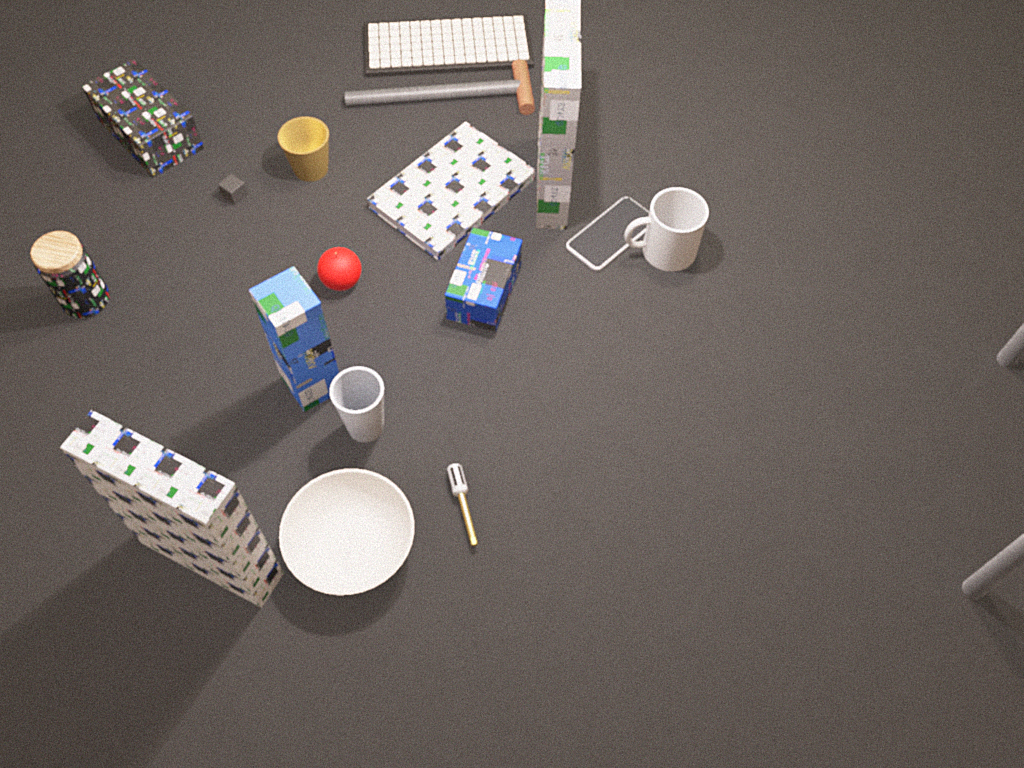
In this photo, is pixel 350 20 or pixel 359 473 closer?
pixel 359 473

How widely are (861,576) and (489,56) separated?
108.2 centimetres

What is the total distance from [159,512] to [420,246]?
0.644m

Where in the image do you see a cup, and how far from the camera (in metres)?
(356, 397), 1.373 metres

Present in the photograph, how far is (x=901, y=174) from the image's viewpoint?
165.5cm

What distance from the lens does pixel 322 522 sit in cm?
131.8

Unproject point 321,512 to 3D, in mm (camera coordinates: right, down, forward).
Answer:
(-256, 172, 1319)

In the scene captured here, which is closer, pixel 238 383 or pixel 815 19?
pixel 238 383

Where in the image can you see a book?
(451, 190)

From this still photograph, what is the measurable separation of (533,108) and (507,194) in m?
0.204

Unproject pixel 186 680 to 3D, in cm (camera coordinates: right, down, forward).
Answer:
(-40.3, 36.7, 121.7)

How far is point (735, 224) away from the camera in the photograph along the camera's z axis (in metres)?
1.595

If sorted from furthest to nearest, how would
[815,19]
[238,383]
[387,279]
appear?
[815,19] > [387,279] > [238,383]

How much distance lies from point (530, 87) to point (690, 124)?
0.286 m

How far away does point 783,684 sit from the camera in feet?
4.022

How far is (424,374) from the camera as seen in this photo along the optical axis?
1444 millimetres

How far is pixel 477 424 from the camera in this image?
1.404 metres

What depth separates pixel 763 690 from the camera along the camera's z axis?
122.2 centimetres

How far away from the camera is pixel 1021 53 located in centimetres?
180.9
